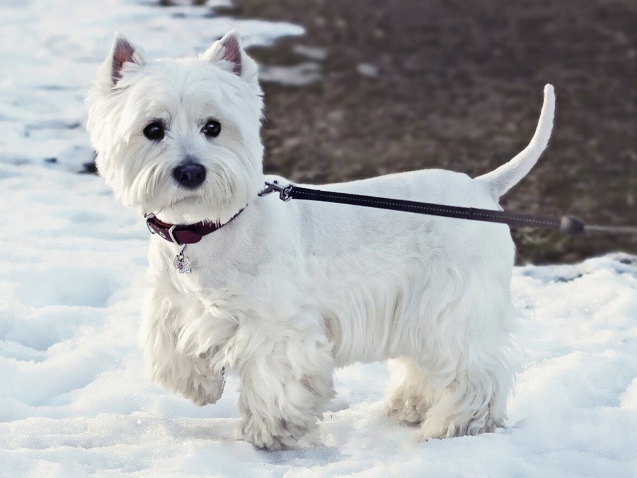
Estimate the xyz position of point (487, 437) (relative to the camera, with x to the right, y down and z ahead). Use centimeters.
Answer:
(63, 75, 300)

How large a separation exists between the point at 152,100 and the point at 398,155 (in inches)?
210

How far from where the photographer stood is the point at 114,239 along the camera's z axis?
17.7ft

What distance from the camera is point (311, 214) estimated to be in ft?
10.1

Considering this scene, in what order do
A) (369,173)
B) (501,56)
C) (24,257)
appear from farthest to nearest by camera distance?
(501,56)
(369,173)
(24,257)

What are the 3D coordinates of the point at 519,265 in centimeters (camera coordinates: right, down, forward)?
(131, 18, 524)

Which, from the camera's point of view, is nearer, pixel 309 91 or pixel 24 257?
pixel 24 257

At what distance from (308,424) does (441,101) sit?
7185 millimetres

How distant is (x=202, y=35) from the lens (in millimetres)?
10358

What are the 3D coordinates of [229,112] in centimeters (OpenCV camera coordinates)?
(-30, -42, 268)

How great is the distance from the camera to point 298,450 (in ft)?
9.97

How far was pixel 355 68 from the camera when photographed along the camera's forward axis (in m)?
10.8

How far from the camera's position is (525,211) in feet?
20.4

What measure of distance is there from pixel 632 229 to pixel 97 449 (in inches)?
77.5

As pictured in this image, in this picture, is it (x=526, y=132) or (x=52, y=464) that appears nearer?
(x=52, y=464)

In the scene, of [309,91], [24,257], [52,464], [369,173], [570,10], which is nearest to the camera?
[52,464]

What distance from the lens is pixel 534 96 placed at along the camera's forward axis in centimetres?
973

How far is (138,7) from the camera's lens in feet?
37.7

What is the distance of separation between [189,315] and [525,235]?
3.46m

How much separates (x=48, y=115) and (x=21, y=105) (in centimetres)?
37

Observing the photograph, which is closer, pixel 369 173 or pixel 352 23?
pixel 369 173

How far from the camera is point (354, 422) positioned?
11.0ft

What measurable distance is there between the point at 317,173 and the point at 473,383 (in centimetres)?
422
